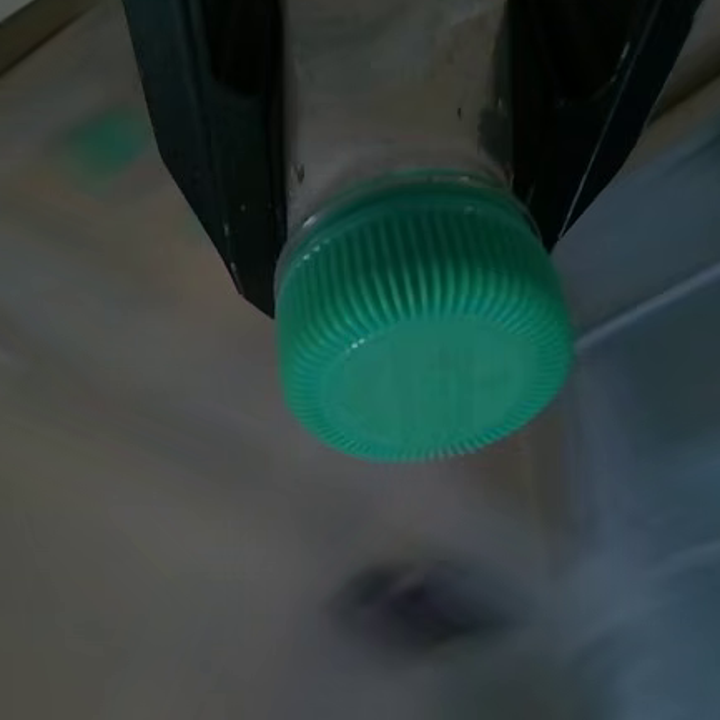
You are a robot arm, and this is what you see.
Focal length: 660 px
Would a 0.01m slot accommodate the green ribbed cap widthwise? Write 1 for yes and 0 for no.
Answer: 0
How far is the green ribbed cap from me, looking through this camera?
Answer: 0.064m
